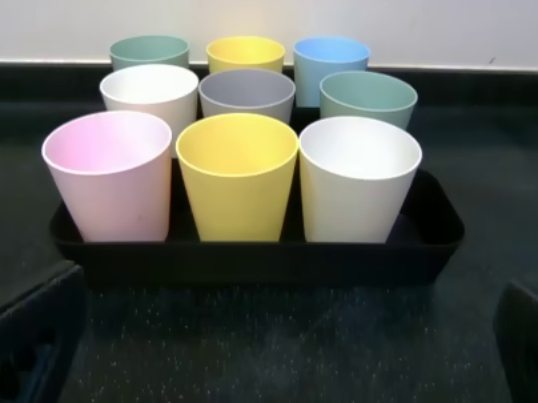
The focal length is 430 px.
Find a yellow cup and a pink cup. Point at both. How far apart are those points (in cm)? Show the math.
Yellow cup: pixel (239, 148), depth ≈ 29.6 cm
Pink cup: pixel (105, 150), depth ≈ 27.7 cm
Difference across the image ≈ 8.4 cm
Depth difference = 29.6 − 27.7 = 1.9 cm
Straight-line distance = √(difference across the image² + depth difference²) = √(8.4² + 1.9²) = 8.6 cm
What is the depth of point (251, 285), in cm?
28.1
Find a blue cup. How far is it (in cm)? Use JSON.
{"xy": [329, 48], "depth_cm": 43.9}
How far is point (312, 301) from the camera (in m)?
0.272
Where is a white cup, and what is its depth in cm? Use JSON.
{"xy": [362, 154], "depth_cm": 29.9}
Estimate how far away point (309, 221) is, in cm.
27.7
